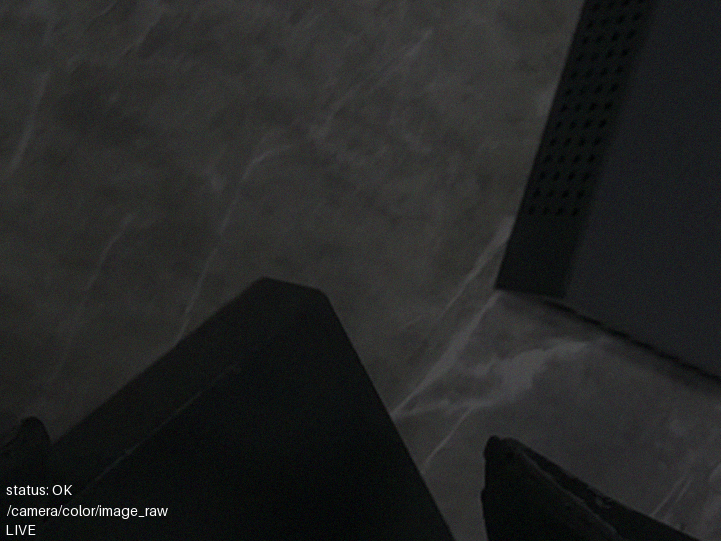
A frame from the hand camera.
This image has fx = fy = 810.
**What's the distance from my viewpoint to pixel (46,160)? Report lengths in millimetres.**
Approximately 157 mm.

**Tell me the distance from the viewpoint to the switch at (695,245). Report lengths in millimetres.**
Approximately 251 mm.

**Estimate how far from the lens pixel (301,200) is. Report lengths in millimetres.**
Approximately 194 mm.

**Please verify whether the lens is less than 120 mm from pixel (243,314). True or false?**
False.

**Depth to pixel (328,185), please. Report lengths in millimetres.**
Approximately 199 mm.

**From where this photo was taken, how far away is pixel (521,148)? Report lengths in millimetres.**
Approximately 238 mm.

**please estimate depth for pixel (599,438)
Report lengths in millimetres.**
Approximately 278 mm.

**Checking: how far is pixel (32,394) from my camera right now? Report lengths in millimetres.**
Approximately 159 mm.

